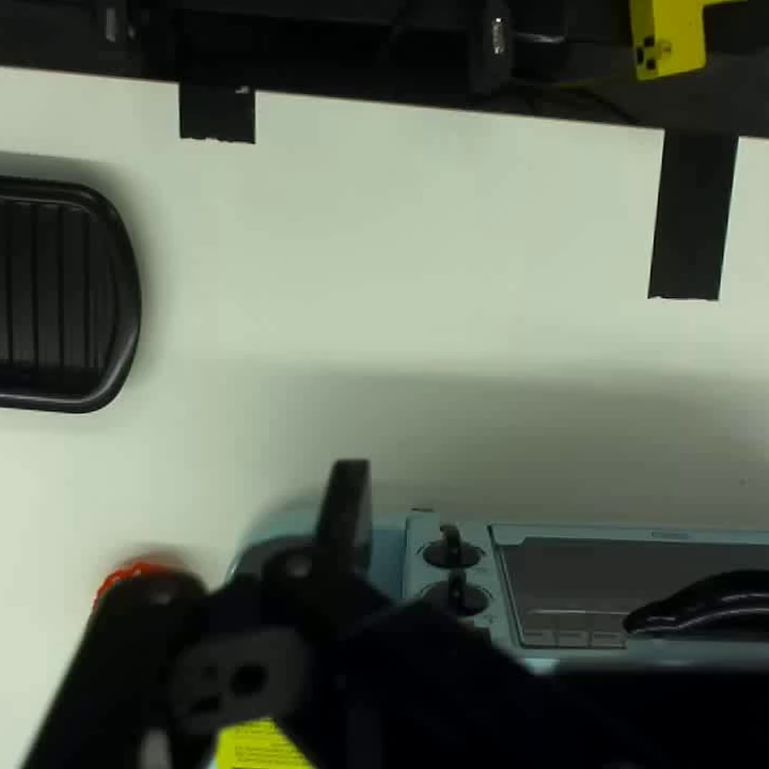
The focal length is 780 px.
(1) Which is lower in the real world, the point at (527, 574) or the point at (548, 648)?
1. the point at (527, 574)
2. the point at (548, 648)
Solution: 1
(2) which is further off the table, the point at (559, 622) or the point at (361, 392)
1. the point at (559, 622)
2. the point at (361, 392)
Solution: 1
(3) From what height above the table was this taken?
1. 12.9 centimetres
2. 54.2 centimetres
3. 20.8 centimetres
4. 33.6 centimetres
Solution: 2
